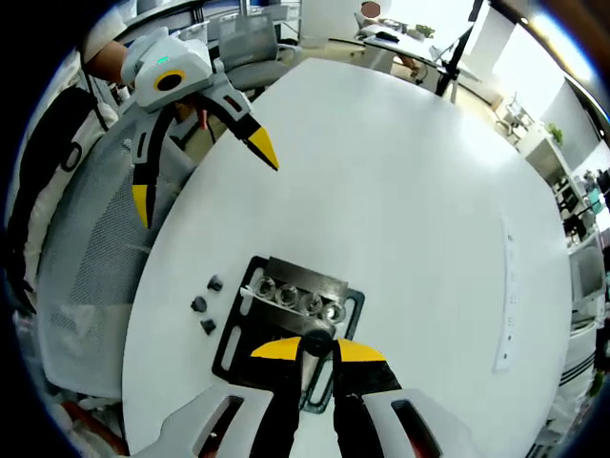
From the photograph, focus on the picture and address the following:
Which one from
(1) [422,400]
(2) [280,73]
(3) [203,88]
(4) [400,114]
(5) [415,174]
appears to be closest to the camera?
(1) [422,400]

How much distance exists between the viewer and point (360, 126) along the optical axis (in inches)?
12.91

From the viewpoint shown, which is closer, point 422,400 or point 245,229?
point 422,400

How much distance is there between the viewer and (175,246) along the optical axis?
22.9 cm

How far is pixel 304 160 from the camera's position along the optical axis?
0.287 m

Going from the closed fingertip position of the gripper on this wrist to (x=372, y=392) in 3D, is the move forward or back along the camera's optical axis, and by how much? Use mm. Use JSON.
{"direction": "back", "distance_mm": 69}

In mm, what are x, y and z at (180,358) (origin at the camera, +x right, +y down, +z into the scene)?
(-167, 144, 181)

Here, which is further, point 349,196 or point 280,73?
point 280,73

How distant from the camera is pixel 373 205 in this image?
267 millimetres

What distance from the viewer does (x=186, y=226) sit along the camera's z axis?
0.240m

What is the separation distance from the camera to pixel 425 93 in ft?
1.443

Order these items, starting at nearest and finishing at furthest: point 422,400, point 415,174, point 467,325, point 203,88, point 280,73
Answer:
point 422,400, point 203,88, point 467,325, point 415,174, point 280,73

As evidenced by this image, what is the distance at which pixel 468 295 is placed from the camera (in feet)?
0.753

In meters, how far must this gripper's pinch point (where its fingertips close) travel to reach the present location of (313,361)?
0.075

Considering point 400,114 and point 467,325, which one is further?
point 400,114

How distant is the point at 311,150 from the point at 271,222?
0.454 feet

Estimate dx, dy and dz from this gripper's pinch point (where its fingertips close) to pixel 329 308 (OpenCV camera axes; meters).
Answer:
(0.009, -0.003, 0.047)

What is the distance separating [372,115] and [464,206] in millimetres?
253

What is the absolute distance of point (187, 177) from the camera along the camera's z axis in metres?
0.276

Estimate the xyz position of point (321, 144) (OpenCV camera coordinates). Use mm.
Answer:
(12, -159, 302)

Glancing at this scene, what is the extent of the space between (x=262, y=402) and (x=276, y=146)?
32.4cm

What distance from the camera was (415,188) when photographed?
285 millimetres

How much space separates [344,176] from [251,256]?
17.1 cm

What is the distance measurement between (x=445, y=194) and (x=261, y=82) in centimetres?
133.9

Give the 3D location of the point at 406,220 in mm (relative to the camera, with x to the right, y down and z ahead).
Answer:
(129, -31, 263)

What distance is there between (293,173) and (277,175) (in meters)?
0.022

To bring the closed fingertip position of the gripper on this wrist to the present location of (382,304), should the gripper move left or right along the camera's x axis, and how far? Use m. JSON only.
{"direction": "right", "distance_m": 0.076}
